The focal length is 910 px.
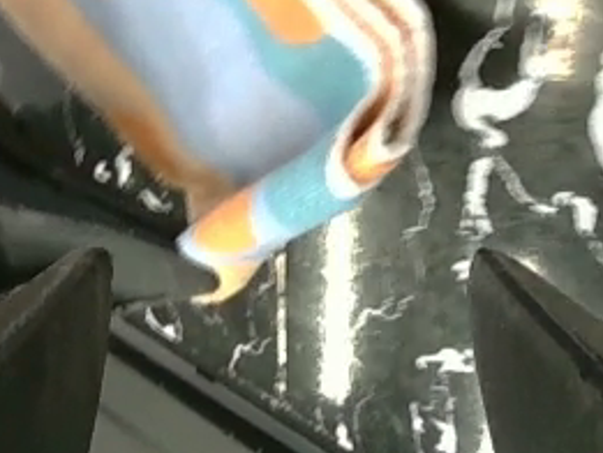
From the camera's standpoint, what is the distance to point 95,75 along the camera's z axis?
13.03 inches

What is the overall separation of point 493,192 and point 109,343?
0.929ft

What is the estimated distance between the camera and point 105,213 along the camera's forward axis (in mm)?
303

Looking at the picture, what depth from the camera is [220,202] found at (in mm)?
322

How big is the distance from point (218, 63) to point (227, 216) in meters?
0.049

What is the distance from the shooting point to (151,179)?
0.372 metres

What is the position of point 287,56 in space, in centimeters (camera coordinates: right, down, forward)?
(-0.4, -5.0, 26.4)

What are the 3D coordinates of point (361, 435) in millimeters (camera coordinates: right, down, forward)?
(24, 83, 371)

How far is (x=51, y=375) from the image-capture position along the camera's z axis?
0.112 metres

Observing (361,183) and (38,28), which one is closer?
(361,183)

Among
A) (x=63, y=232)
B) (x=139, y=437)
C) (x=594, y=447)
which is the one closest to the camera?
(x=594, y=447)

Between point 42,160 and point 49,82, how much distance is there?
9.9 cm

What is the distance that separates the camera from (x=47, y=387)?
110 millimetres

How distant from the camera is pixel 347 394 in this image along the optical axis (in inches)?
14.23

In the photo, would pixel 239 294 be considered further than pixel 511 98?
Yes

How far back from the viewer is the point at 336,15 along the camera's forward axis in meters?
0.242

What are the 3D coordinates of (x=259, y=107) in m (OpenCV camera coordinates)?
(-0.013, -0.038, 0.284)

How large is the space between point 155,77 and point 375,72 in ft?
0.318

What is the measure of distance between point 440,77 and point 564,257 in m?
0.062

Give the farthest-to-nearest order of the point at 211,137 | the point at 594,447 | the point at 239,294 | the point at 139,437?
the point at 139,437 > the point at 239,294 > the point at 211,137 > the point at 594,447

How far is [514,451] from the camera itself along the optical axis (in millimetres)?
120

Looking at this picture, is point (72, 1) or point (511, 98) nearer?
point (511, 98)

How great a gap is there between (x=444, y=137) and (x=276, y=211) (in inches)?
2.18
